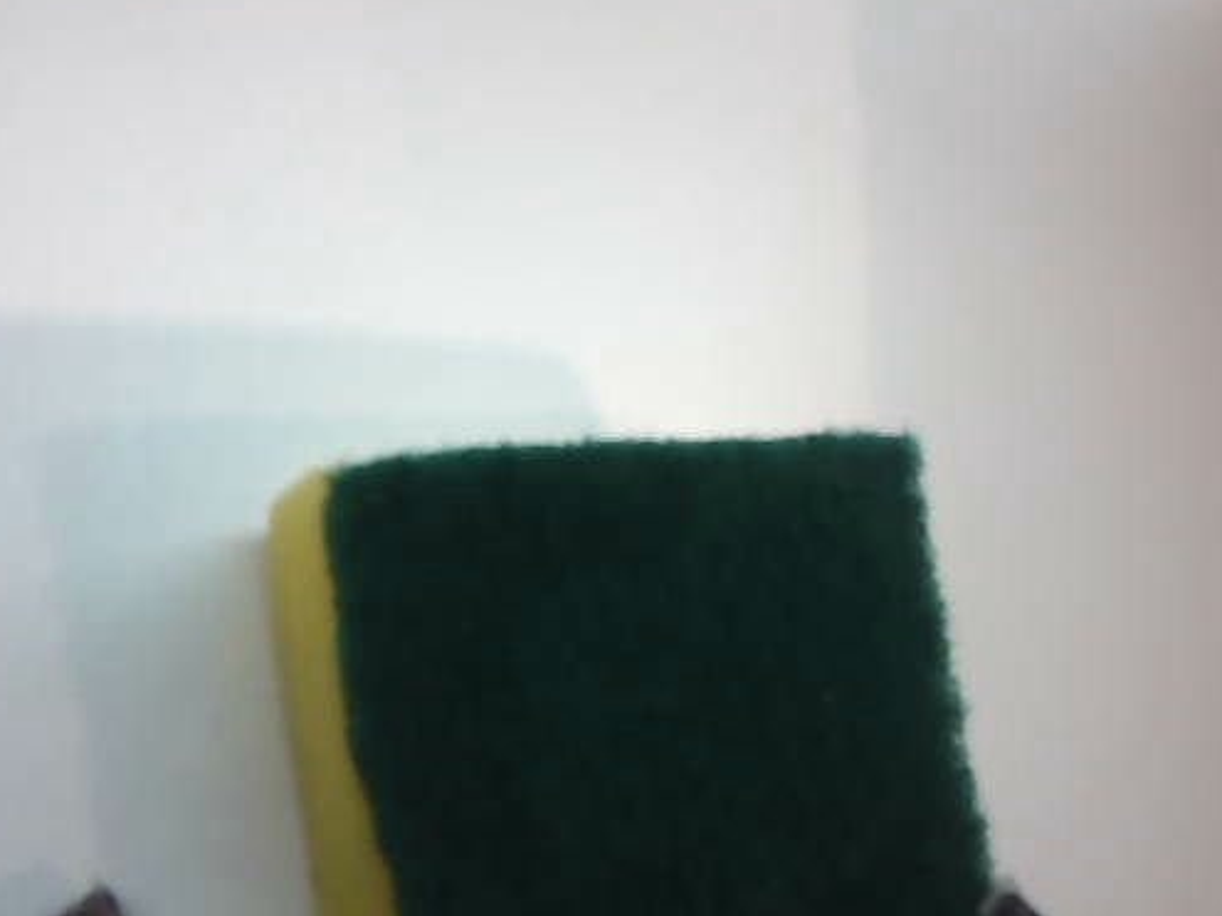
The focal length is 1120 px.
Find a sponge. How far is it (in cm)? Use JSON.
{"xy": [635, 781], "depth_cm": 10.2}
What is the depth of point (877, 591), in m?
0.122
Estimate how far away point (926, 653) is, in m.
0.124
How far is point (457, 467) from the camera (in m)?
0.100
